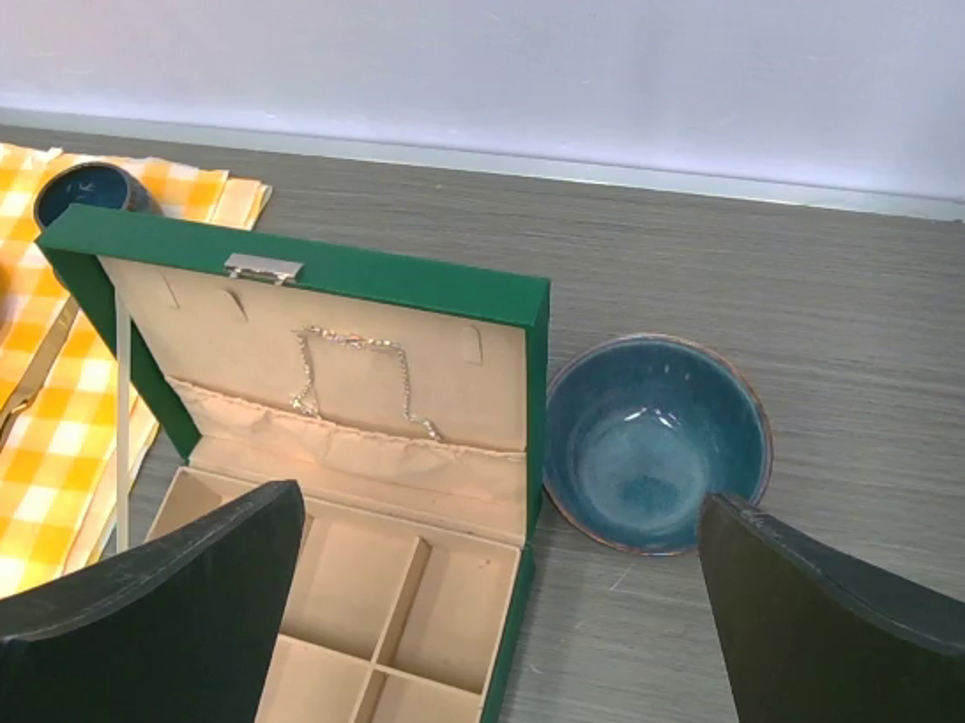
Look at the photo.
Sorting the image centre and the blue bowl @ (656, 425) by x ascending, which comes first, the centre or the object? The centre
For a person standing where the camera is and facing the same way, which hand, right or left, is farther from the green jewelry box @ (315, 363)? Right
